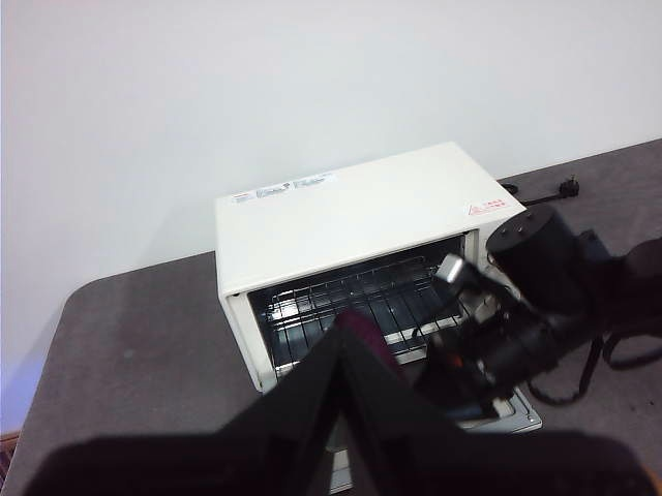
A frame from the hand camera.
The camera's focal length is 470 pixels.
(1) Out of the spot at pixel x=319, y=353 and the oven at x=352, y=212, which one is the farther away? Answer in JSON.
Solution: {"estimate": "oven at x=352, y=212"}
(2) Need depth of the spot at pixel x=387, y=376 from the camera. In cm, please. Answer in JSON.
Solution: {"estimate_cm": 9.9}
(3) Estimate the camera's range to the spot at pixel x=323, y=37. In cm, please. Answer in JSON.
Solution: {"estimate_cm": 73.9}
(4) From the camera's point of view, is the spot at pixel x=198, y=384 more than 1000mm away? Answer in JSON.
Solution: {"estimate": false}
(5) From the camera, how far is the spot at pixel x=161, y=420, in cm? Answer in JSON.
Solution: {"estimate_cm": 63.0}
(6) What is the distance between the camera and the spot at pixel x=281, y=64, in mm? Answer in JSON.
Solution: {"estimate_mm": 749}
